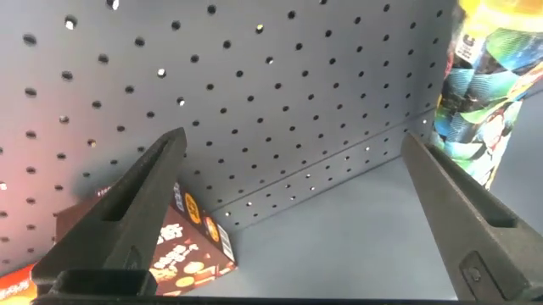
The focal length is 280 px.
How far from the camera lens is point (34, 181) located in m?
0.21

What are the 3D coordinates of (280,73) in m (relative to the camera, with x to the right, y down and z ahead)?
(0.006, -0.066, 0.224)

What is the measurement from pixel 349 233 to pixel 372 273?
1.88 inches

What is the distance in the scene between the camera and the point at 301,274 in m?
0.29

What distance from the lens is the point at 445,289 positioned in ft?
0.80

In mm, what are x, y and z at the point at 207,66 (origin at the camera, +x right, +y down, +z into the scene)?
(-46, -64, 198)

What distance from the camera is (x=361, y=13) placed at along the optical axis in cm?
21.3

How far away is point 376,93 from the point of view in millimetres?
275

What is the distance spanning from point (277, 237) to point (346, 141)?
13.7 centimetres

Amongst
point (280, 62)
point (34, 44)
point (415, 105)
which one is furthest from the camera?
point (415, 105)

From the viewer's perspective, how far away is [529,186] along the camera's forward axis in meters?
0.28

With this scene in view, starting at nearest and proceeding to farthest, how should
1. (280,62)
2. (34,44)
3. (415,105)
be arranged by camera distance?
(34,44) → (280,62) → (415,105)

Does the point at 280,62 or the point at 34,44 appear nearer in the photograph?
the point at 34,44

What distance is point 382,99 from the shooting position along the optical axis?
0.28 metres

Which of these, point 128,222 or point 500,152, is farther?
point 500,152

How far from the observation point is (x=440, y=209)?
0.10 metres

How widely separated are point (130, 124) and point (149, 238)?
14.0 cm

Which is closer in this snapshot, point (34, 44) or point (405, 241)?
point (34, 44)

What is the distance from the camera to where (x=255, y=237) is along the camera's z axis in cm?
33.4

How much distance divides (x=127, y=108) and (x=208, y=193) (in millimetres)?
120

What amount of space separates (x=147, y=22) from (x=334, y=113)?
177 mm

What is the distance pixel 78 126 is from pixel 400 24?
26.1 cm

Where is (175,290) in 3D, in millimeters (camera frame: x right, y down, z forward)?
(-102, 141, 290)
